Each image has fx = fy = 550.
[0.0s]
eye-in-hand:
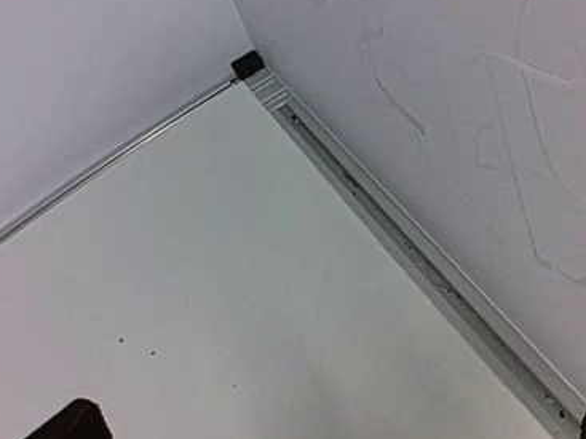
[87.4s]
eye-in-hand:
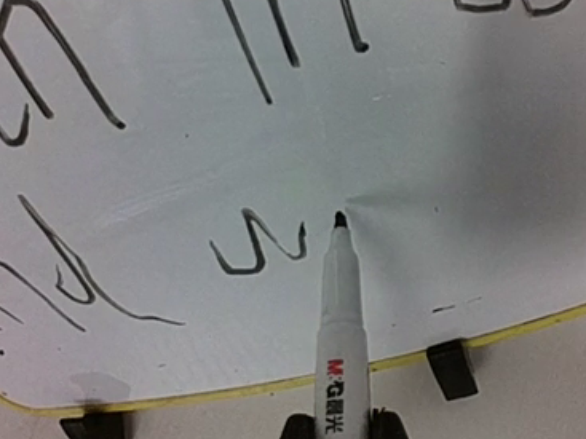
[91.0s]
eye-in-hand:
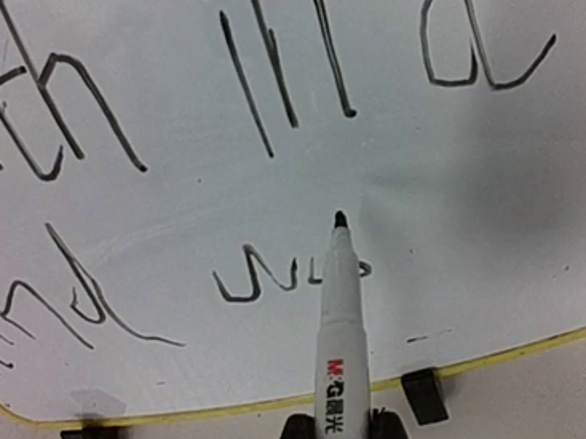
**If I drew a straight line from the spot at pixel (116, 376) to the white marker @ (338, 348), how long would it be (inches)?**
5.7

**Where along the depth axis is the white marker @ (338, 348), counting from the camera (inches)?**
4.0

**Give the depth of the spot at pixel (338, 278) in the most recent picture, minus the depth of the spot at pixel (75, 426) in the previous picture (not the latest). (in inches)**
-3.8

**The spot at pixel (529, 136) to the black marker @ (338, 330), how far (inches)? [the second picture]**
2.7

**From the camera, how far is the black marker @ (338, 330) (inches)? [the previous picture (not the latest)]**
4.2

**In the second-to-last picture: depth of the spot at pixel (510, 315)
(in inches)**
7.2

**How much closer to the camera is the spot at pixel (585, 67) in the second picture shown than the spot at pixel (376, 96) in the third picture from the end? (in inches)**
7.7

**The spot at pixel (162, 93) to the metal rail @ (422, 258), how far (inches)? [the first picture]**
13.3

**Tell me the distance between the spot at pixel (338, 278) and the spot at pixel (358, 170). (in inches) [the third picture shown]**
1.6

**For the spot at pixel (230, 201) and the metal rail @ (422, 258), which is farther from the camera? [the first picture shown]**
spot at pixel (230, 201)

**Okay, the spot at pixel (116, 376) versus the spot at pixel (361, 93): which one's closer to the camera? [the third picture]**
spot at pixel (361, 93)

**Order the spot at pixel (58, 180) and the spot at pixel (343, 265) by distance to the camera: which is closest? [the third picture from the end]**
spot at pixel (343, 265)

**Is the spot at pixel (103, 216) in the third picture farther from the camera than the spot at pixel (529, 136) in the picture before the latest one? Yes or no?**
Yes

